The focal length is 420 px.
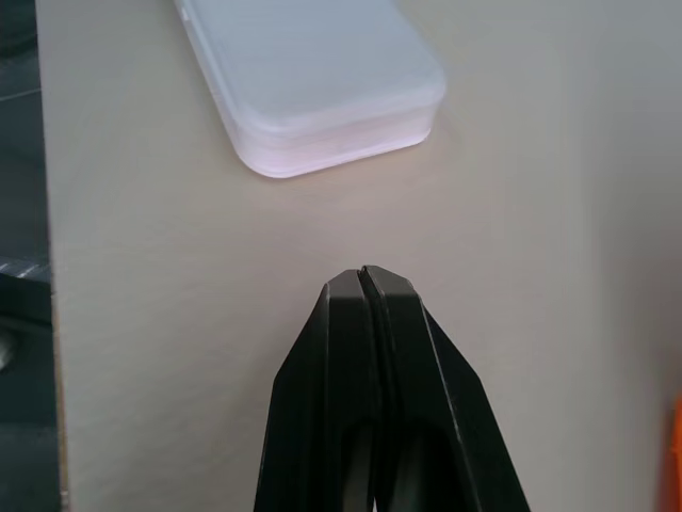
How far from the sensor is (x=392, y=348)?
6.3cm

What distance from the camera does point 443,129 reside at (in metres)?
0.16

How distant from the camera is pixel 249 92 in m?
0.13

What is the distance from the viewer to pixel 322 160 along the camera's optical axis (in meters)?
0.14

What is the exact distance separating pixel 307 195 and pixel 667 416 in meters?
0.12

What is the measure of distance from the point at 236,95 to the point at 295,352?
3.48 inches

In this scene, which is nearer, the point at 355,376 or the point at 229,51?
the point at 355,376

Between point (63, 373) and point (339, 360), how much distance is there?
0.268ft

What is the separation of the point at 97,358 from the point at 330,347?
0.244 ft

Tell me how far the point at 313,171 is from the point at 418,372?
9.6cm

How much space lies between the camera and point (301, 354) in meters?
0.07

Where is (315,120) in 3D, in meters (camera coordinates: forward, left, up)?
(0.125, 0.006, 0.040)

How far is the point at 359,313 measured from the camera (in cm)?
7.0

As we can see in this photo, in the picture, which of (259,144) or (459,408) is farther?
(259,144)

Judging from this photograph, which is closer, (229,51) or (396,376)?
(396,376)

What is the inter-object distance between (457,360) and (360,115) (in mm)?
88

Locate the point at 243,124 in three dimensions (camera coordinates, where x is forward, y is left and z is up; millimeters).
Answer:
(124, 27, 39)

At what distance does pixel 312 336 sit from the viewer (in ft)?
0.23

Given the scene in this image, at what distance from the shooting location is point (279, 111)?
12.3cm

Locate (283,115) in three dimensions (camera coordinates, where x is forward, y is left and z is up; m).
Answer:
(0.123, 0.015, 0.041)

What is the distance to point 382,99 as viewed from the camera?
0.427 feet
